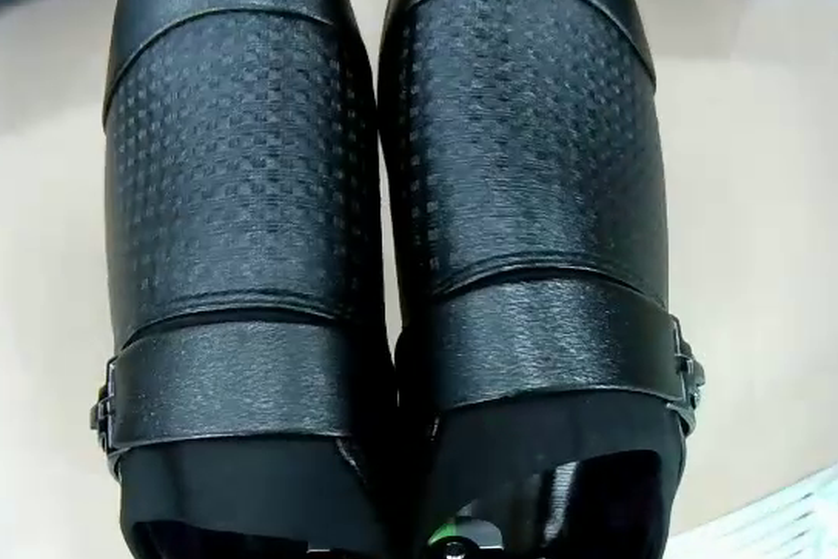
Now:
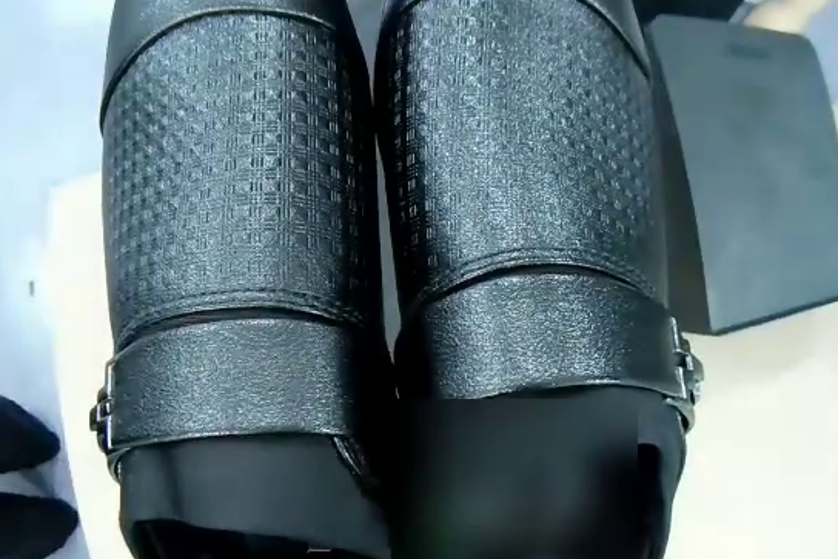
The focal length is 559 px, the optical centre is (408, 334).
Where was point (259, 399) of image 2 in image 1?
moved
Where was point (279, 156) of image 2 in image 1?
moved
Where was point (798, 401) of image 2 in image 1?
[711, 109]
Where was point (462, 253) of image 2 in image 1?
moved
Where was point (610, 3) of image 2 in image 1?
moved
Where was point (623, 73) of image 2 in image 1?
moved
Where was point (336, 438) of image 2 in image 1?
moved
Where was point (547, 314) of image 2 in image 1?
moved
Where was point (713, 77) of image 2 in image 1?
out of view
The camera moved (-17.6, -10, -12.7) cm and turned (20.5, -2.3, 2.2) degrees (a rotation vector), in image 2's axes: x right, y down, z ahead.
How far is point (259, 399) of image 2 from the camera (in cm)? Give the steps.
In image 1: it moved, so can't triangulate
Depth ≈ 10.3 cm
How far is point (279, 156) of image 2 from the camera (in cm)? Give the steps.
In image 1: it moved, so can't triangulate
Depth ≈ 11.3 cm
